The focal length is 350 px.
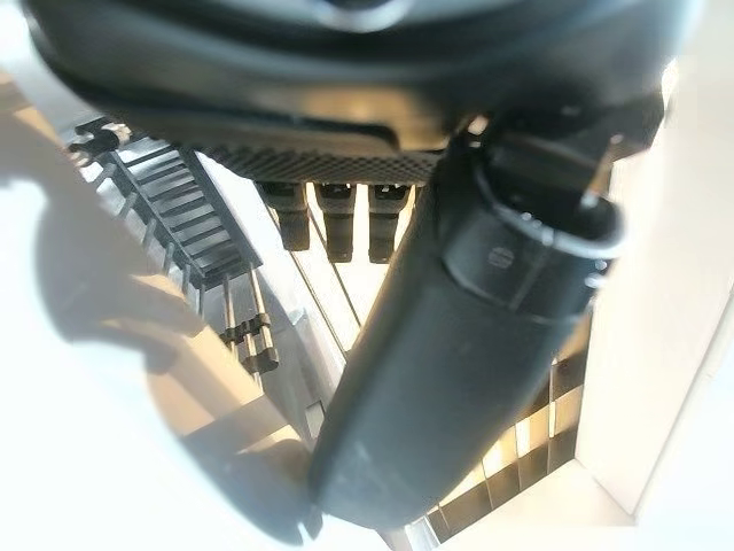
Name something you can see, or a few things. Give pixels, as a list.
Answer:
- dark wire rack [172,218]

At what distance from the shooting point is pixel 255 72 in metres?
0.051

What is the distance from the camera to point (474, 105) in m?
0.054

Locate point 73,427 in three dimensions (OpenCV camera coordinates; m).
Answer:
(-0.074, 0.033, 0.083)

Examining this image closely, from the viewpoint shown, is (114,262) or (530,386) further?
(114,262)

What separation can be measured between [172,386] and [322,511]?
53 mm

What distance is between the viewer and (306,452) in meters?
0.108

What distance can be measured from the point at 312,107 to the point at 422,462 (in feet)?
0.234

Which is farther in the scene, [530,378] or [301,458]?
[301,458]

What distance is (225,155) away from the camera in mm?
66

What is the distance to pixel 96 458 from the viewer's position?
0.084 meters

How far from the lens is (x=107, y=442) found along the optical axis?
0.285 ft

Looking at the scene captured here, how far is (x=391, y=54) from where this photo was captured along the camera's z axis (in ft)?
0.155

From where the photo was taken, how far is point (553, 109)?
0.053m

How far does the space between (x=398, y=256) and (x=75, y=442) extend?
8.9 cm

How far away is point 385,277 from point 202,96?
0.041 metres

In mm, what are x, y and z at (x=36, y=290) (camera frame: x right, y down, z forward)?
(-88, 0, 88)

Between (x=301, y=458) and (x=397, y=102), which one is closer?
(x=397, y=102)
